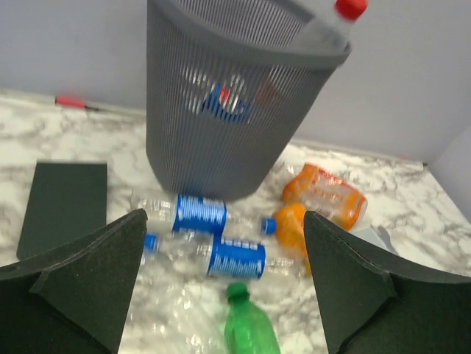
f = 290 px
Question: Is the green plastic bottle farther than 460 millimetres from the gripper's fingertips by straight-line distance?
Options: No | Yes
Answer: No

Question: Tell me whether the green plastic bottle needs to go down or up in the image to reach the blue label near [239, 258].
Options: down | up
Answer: up

